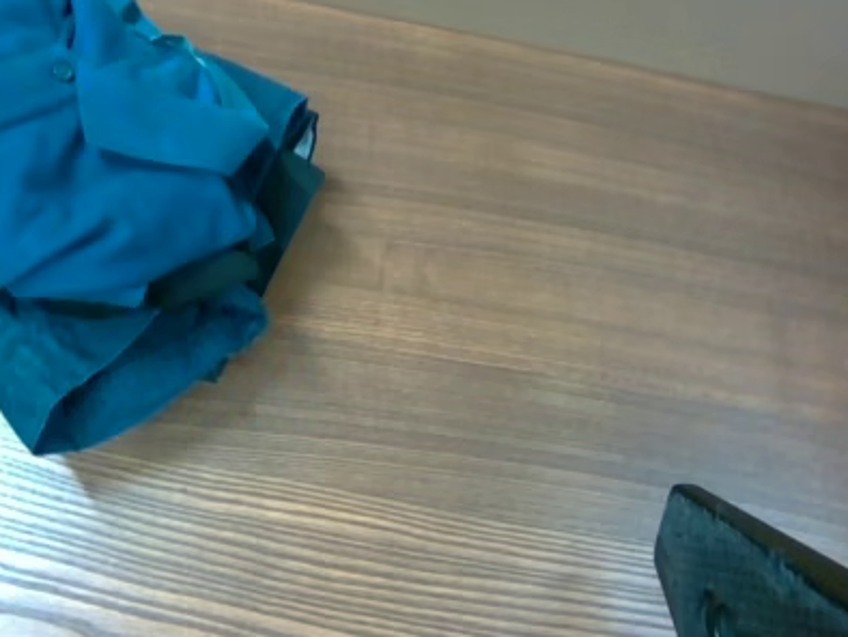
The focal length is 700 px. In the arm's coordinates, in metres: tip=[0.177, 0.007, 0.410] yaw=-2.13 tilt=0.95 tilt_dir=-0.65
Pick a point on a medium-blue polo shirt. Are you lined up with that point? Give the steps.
Medium-blue polo shirt: at (46, 140)
Spot straight below the gripper: (237, 617)
Offset right in the picture: about -0.127 m
Offset up in the picture: about 0.232 m
Picture right, in the arm's axes = (cos(yaw), sin(yaw)) = (cos(-2.13), sin(-2.13)) = (-0.531, -0.848)
Picture up, in the arm's axes = (-sin(yaw), cos(yaw)) = (0.848, -0.531)
Move = offset right * picture right + offset up * picture up = -0.127 * (-0.531, -0.848) + 0.232 * (0.848, -0.531) = (0.264, -0.015) m
Goal = tip + move = (0.177, 0.007) + (0.264, -0.015) = (0.441, -0.008) m
Distance to move = sqrt(0.264^2 + (-0.015)^2) = 0.264 m
Lined up (within 0.02 m)? 0.264 >= 0.02, so no
